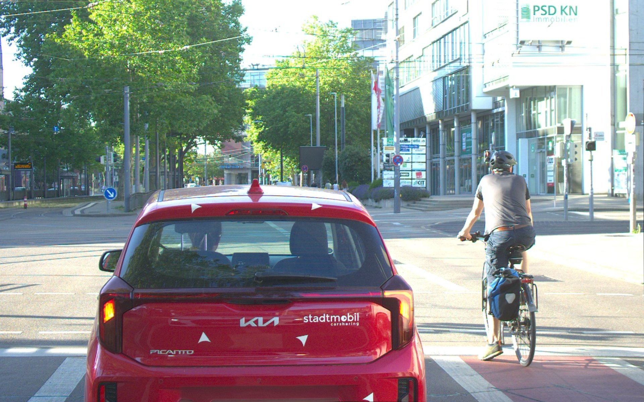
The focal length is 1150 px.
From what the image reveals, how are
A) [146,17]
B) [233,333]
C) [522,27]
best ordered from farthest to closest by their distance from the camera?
1. [522,27]
2. [146,17]
3. [233,333]

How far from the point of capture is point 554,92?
226ft

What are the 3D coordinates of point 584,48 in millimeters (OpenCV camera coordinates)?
(15364, -8555, 66713)

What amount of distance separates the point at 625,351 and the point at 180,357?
6.56 meters

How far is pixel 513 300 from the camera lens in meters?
9.05

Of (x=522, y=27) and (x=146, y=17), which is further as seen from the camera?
(x=522, y=27)

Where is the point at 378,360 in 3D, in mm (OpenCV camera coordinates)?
(264, 732, 5163)

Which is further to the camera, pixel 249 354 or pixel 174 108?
pixel 174 108

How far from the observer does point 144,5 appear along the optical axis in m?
61.9

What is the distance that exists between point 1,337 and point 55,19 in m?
69.6

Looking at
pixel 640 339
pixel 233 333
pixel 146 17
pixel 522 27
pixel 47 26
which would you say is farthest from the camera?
pixel 47 26

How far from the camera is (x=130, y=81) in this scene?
62.1 metres

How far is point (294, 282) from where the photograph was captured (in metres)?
5.10

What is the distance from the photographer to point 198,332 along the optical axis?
509 centimetres

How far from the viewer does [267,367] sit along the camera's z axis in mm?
5079

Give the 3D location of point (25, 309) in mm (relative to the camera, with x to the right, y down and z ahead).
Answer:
(-3440, 1312, 13437)

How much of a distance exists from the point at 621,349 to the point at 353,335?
6245 millimetres

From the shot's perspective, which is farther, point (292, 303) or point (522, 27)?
point (522, 27)

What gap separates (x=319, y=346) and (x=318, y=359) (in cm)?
6

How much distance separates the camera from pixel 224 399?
5.09m

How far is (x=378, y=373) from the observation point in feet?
16.9

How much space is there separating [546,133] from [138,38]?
2550cm

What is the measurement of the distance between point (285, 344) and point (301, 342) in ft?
0.24
